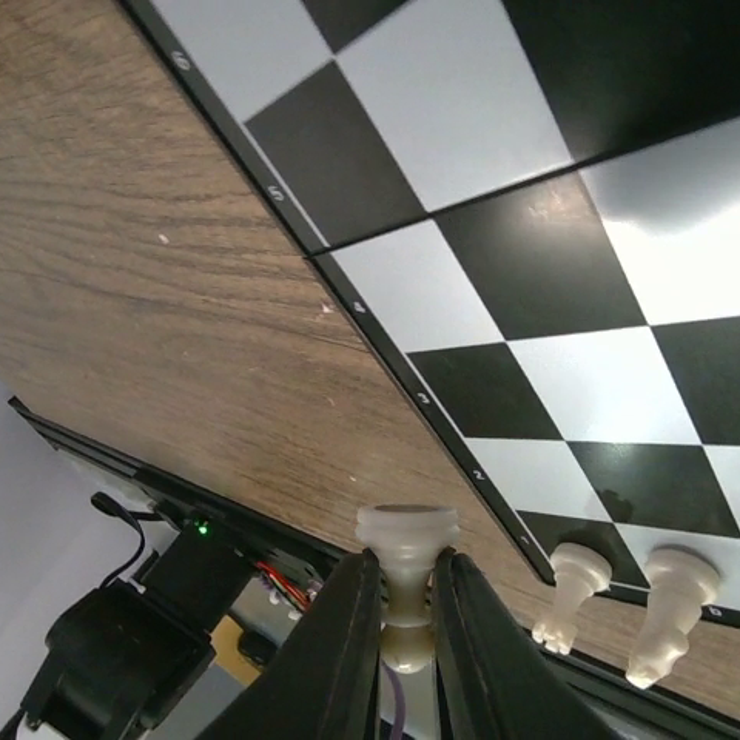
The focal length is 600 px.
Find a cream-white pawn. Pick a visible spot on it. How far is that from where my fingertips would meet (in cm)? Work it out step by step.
Where the fingertips would meet: pixel (406, 587), depth ~ 9.5 cm
Cream-white pawn: pixel (581, 574), depth ~ 17.2 cm
Forward = object depth - fingertip depth = 17.2 - 9.5 = 7.7 cm
Right of the fingertips ~ 5.2 cm
Down from the fingertips ~ 2.4 cm
Total distance = sqrt(forward**2 + right**2 + down**2) = sqrt(7.7**2 + 5.2**2 + 2.4**2) = 9.6 cm
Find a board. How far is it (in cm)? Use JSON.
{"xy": [600, 222], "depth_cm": 9.8}
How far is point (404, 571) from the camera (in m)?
0.088
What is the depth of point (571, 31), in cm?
8.0
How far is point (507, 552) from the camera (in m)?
0.243
